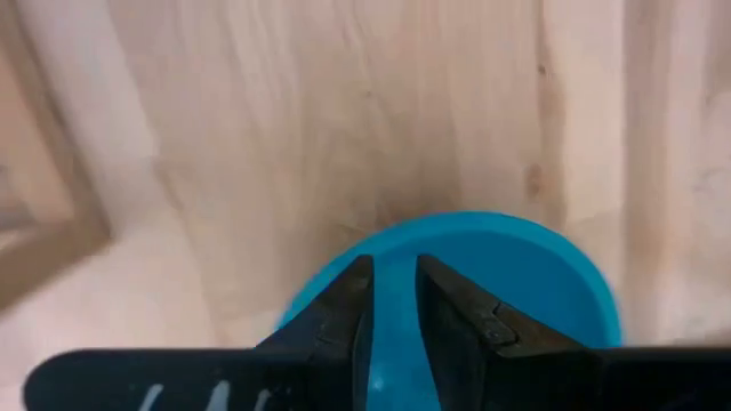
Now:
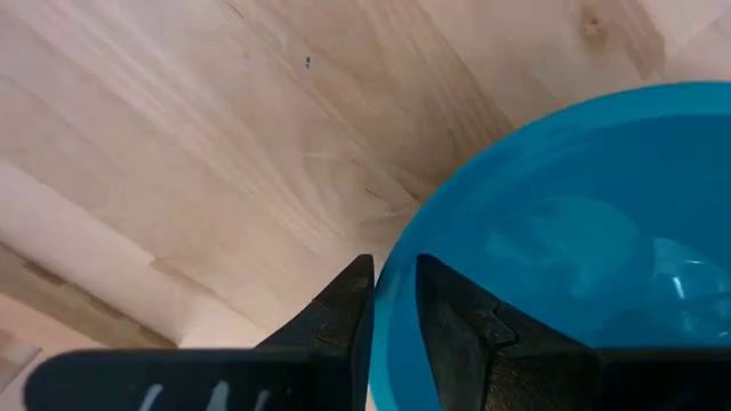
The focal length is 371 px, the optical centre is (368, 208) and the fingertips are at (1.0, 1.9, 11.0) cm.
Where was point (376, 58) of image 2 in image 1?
[410, 116]
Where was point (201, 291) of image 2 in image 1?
[171, 202]
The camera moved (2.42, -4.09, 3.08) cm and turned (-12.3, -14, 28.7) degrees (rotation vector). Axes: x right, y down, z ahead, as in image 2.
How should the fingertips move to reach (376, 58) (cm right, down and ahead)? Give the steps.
Match in image 1: (410, 116)
Lens distortion: small
With the camera's turn undone = (410, 116) rotated by (12.3, 14, -28.7) degrees = (431, -13)
Parallax in y = -13 - 58 = -71 px
Pixels from centre = -13 - 208 = -221 px
Depth = (focal length * move down - pixels from centre * move ahead) / parallax = (371 * (-4.09) - (-221) * 3.08) / (-71) = (-1517.39 - (-680.68)) / (-71) = -836.71 / (-71) = 11.8 cm
Right of the camera = (x - centre x) * depth / focal length = (376 - 368) * 11.8 / 371 = 0.3 cm
Down from the camera = (y - centre y) * depth / focal length = (58 - 208) * 11.8 / 371 = -4.8 cm
Offset = (right, down, depth) - fingertips = (0.3, -4.8, 11.8) - (1.0, 1.9, 11.0) = (-0.7, -6.7, 0.8) cm
Would the fingertips close on that exact spot? no
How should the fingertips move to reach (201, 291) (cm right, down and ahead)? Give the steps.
Match in image 1: (171, 202)
Lens distortion: small
With the camera's turn undone = (171, 202) rotated by (12.3, 14, -28.7) degrees = (273, 195)
Parallax in y = 195 - 291 = -96 px
Pixels from centre = 195 - 208 = -13 px
Depth = (focal length * move down - pixels from centre * move ahead) / parallax = (371 * (-4.09) - (-13) * 3.08) / (-96) = (-1517.39 - (-40.04)) / (-96) = -1477.35 / (-96) = 15.4 cm
Right of the camera = (x - centre x) * depth / focal length = (201 - 368) * 15.4 / 371 = -6.9 cm
Down from the camera = (y - centre y) * depth / focal length = (291 - 208) * 15.4 / 371 = 3.4 cm
Offset = (right, down, depth) - fingertips = (-6.9, 3.4, 15.4) - (1.0, 1.9, 11.0) = (-7.9, 1.5, 4.4) cm
Would the fingertips close on that exact spot? no
